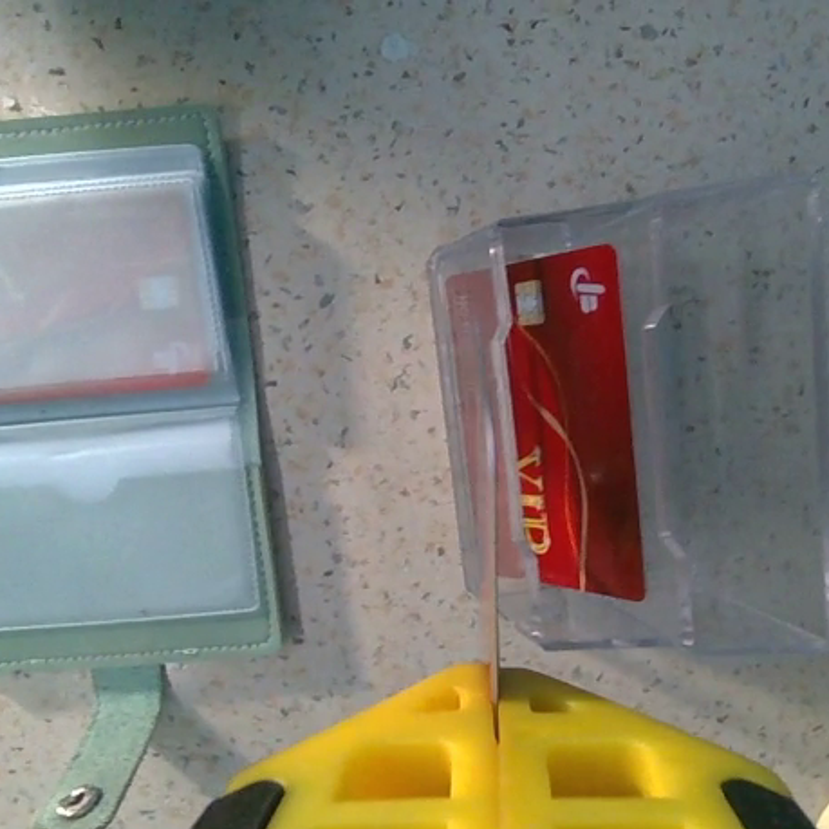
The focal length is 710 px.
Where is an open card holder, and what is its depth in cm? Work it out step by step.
Pixel: (89, 398)
Edge pixels: (52, 120), (122, 793)
Size in pixels = sqrt((122 - 52)**2 + (793 - 120)**2) = 677 px
Physical size ~ 18.6 cm
Distance from the camera = focal length * physical size / size in pixels = 710 * 18.6 / 677 = 19.5 cm
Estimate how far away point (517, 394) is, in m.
0.18
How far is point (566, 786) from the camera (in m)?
0.07
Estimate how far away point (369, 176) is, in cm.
20.1
